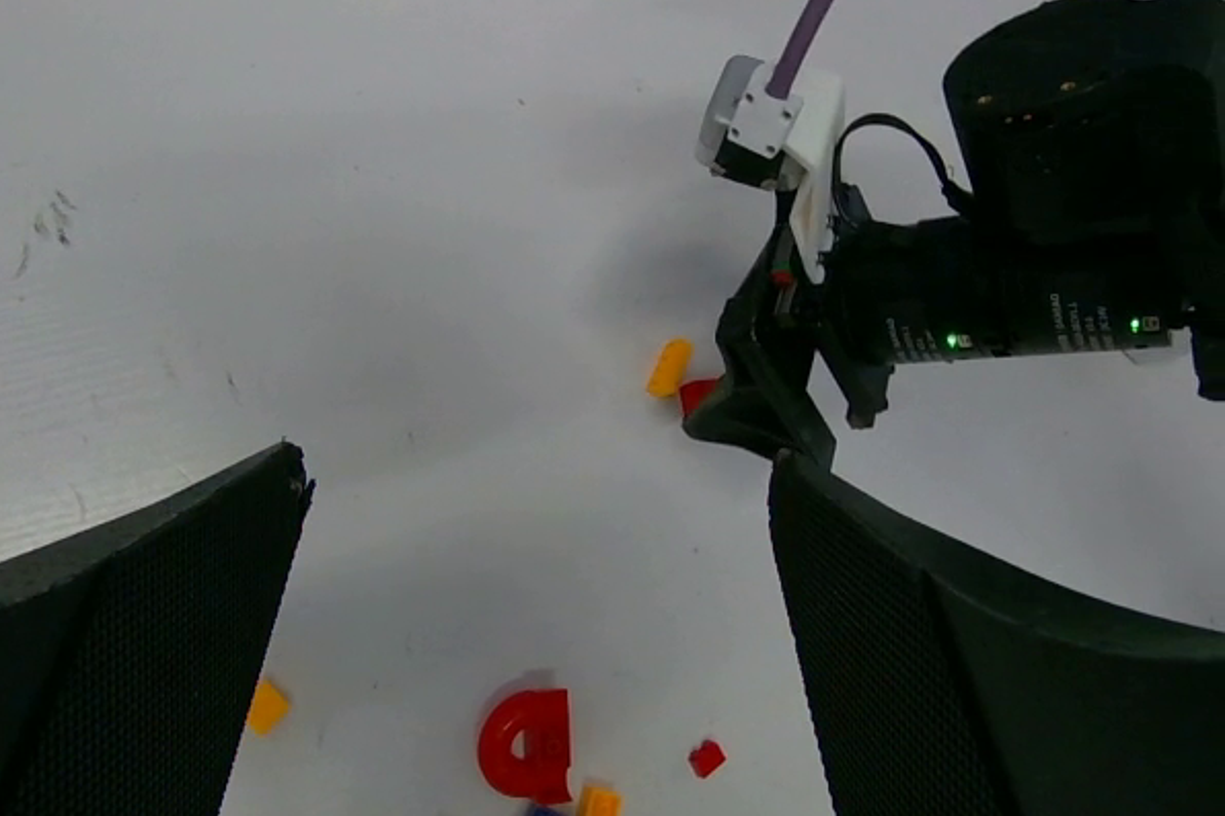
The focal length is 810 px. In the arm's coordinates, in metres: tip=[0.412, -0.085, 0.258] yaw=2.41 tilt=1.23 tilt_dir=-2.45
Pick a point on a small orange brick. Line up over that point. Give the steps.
Small orange brick: pixel (272, 703)
Going straight down, the gripper lands at: (357, 558)
Gap right in the image ≈ -0.030 m
Gap up in the image ≈ -0.062 m
Image right, in the arm's axes = (cos(yaw), sin(yaw)) = (cos(2.41), sin(2.41)) = (-0.744, 0.668)
Image up, in the arm's axes = (-sin(yaw), cos(yaw)) = (-0.668, -0.744)
Move = gap right × image right + gap up × image up = -0.030 × (-0.744, 0.668) + (-0.062) × (-0.668, -0.744) = (0.064, 0.026) m
Goal = tip + move = (0.412, -0.085) + (0.064, 0.026) = (0.476, -0.059) m
Length of the move = √(0.064² + 0.026²) = 0.069 m
Lined up before moving (within 0.02 m)? 0.069 ≥ 0.02, so no
